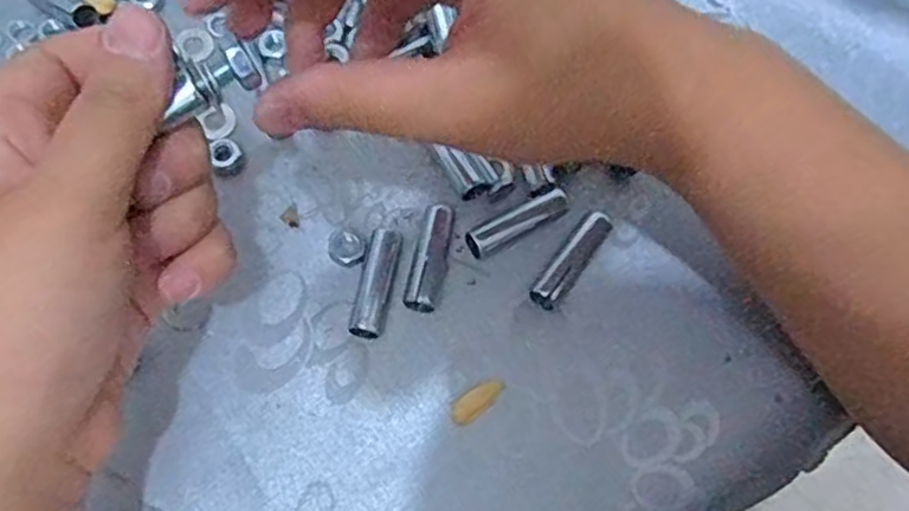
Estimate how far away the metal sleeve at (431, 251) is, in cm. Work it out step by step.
Opposite edges: (444, 205), (417, 312)
Actual size ≈ 4.0 cm
Size in pixels = √((444 - 417)² + (312 - 205)²) = 110 px
Focal length ≈ 740 px
Distance from the camera = focal length · actual size / size in pixels = 740 · 4.0 / 110 = 26.9 cm
